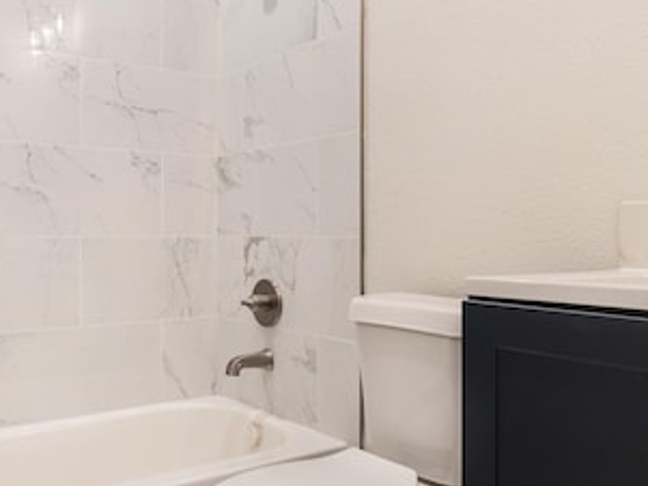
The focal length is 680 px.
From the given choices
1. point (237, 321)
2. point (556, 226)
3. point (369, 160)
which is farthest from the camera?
point (237, 321)

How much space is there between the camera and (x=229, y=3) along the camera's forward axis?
2.41 meters

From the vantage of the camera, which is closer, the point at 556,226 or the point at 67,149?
the point at 556,226

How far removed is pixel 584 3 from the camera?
4.71ft

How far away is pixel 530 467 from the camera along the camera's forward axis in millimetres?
1021

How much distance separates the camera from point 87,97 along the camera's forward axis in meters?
2.15

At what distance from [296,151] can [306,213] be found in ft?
0.67

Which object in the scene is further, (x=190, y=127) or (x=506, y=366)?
(x=190, y=127)

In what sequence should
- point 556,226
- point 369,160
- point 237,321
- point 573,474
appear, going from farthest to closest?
1. point 237,321
2. point 369,160
3. point 556,226
4. point 573,474

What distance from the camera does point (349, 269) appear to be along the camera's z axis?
1.96 m

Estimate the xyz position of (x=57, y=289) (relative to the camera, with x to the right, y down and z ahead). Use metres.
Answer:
(-0.85, 0.15, 2.09)

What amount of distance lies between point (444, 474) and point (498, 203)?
61 cm

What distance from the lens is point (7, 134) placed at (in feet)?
6.55

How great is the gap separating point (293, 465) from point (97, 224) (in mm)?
1102

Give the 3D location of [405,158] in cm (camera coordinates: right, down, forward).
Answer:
(21, -22, 181)

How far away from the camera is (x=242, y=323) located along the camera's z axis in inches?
91.9

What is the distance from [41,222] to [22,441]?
0.67 metres

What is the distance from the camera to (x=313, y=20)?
2.07 meters

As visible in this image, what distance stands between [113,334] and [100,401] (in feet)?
0.73

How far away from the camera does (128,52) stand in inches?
88.1

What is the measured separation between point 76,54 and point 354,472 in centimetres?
155

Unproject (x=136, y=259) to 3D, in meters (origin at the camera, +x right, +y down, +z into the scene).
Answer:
(-0.64, 0.05, 2.27)
